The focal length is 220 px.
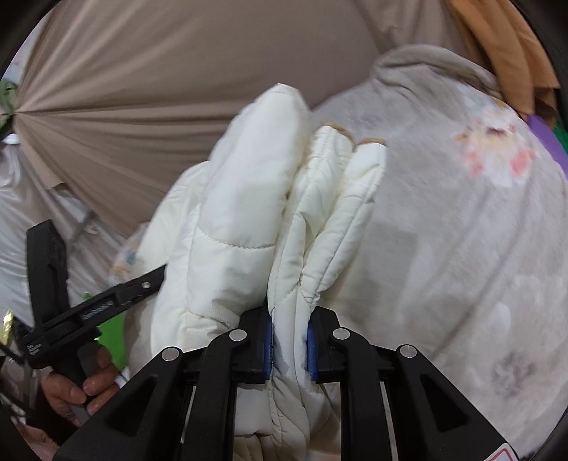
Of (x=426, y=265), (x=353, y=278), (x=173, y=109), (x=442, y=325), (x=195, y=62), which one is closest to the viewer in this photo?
(x=442, y=325)

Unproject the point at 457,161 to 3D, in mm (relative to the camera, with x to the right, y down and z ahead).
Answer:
(297, -136, 279)

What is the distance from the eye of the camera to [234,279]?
0.285 feet

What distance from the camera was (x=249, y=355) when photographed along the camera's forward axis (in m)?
0.07

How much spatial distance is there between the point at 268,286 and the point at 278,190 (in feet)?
0.13

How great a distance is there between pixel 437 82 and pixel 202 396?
60.8 cm

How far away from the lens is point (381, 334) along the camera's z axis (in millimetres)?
237

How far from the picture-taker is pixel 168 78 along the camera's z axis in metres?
0.43

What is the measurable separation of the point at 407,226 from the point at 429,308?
0.418 ft

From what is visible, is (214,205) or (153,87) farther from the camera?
(153,87)

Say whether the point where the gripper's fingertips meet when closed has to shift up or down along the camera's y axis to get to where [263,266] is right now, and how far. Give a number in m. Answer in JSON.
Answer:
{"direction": "up", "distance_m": 0.025}

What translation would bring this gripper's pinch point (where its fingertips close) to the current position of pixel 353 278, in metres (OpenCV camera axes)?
(0.096, 0.020, 0.177)

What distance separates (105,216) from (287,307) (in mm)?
1230

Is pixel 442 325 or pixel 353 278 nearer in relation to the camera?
pixel 442 325

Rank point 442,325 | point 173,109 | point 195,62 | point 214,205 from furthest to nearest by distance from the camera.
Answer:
point 173,109
point 195,62
point 442,325
point 214,205

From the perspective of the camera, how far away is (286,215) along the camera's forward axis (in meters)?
0.09

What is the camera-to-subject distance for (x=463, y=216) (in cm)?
23.7

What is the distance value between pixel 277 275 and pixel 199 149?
734 mm

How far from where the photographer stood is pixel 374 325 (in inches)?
9.85

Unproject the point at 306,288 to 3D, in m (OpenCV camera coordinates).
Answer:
(0.008, 0.020, 0.089)

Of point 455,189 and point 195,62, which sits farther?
point 195,62

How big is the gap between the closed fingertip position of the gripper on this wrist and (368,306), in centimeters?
18.5

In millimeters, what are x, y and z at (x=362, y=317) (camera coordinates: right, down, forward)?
(101, 103, 265)

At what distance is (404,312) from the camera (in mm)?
234

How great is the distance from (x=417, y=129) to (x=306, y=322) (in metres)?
0.47

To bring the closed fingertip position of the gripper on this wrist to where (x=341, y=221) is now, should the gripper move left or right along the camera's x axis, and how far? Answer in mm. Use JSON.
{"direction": "right", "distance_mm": 23}

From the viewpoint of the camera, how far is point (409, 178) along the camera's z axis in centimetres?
33.1
